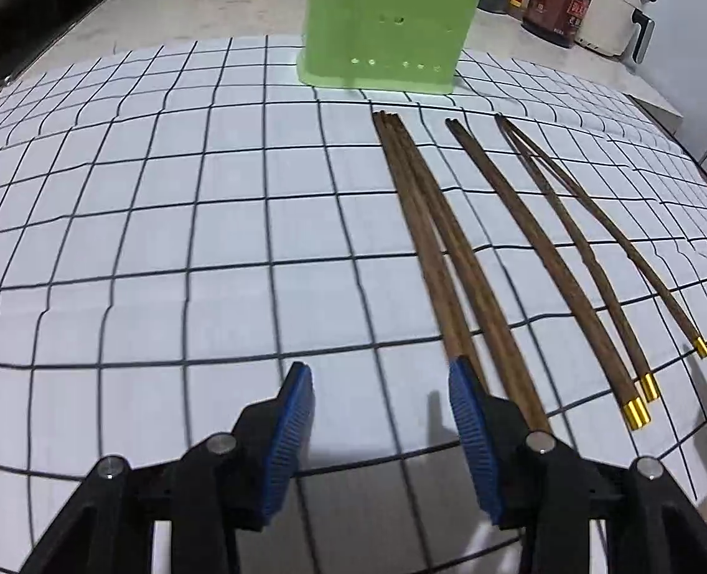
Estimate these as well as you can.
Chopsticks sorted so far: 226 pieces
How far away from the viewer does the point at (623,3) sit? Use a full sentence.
The point at (623,3) is at a depth of 479 millimetres.
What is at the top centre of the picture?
A green container with holes
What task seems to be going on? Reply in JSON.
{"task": "picking up wooden chopsticks, possibly to put them in the green holder"}
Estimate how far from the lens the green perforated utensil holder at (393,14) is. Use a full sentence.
In this image, the depth of the green perforated utensil holder at (393,14) is roughly 238 millimetres.
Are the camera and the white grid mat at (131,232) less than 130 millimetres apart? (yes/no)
no
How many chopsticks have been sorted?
226 pieces have been sorted so far.
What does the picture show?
A two-fingered gripper is over a white cloth with a dark grid, with several brown wooden sticks, some gold-tipped, lying near a green container with holes.
